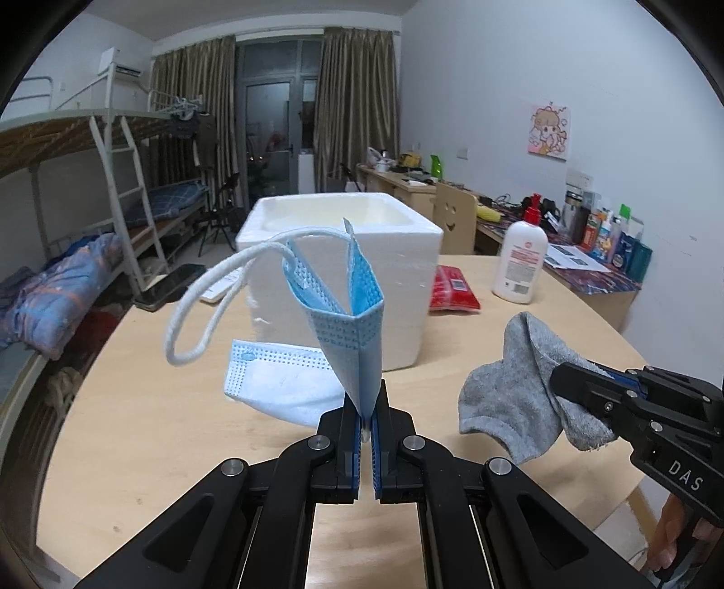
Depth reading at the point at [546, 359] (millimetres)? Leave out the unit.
127
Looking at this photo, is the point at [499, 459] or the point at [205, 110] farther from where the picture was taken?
point at [205, 110]
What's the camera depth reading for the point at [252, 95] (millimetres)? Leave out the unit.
2553
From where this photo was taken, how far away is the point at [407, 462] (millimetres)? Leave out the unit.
74
